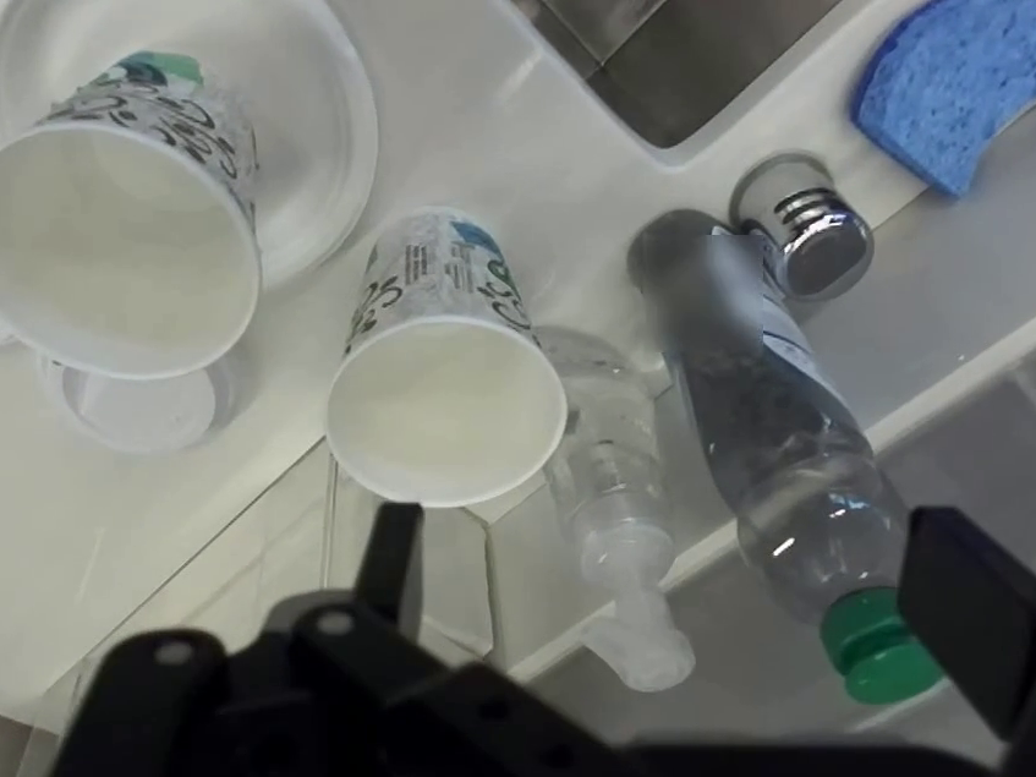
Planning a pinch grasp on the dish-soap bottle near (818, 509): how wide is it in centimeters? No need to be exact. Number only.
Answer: 5
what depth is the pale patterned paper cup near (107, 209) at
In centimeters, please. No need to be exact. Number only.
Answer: 34
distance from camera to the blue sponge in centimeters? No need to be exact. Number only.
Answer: 35
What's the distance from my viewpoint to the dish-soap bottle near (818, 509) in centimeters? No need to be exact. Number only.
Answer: 28
